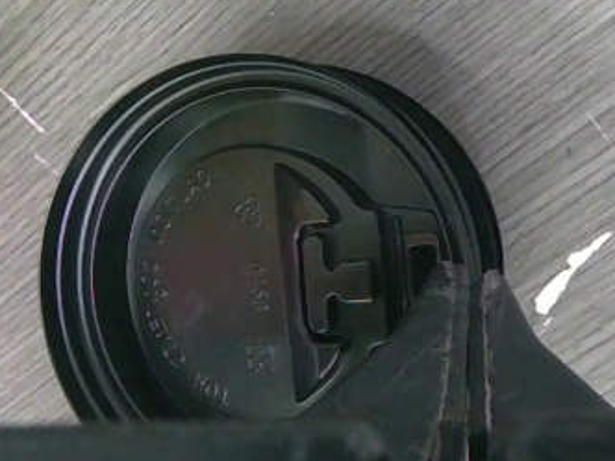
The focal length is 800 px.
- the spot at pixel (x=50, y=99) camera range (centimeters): 22.5
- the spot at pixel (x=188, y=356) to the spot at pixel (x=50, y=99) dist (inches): 3.2
